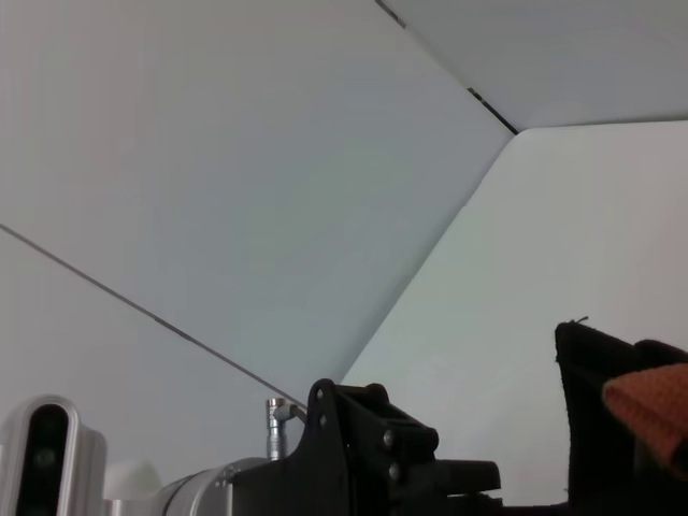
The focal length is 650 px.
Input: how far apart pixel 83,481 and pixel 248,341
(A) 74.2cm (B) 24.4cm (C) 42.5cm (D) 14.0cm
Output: (C)
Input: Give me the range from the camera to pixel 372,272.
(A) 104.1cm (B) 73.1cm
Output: (B)
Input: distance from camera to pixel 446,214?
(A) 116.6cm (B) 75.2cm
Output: (B)
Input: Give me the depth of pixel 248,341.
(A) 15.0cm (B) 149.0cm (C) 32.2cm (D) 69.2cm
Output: (D)
